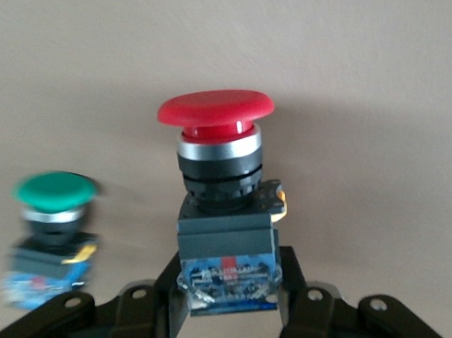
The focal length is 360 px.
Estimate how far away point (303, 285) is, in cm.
12.3
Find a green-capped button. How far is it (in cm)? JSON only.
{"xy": [52, 192], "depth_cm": 19.6}
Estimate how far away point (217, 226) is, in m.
0.125
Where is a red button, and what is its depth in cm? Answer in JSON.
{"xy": [220, 116], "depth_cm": 12.4}
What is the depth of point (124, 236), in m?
0.228
